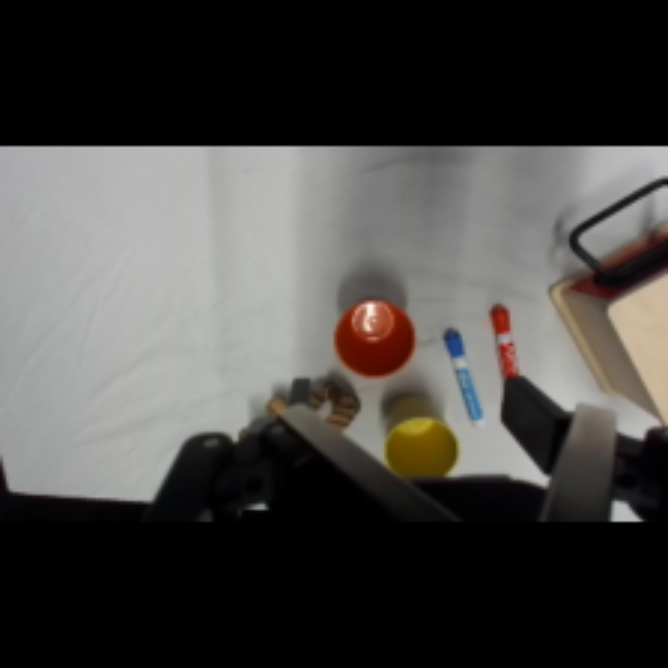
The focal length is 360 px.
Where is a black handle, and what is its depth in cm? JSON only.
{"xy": [609, 216], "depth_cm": 35.0}
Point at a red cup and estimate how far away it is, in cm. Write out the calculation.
Pixel: (374, 338)
Edges: (374, 299), (374, 377)
Apparent size = 377 - 299 = 78 px
Physical size ≈ 9.0 cm
Depth = focal length · physical size / apparent size = 360 · 9.0 / 78 = 41.5 cm
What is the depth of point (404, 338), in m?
0.378
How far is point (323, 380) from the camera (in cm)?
44.6
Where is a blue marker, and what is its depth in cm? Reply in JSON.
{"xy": [463, 374], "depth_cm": 42.0}
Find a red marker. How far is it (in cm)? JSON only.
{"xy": [505, 338], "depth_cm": 40.7}
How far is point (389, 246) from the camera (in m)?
0.403
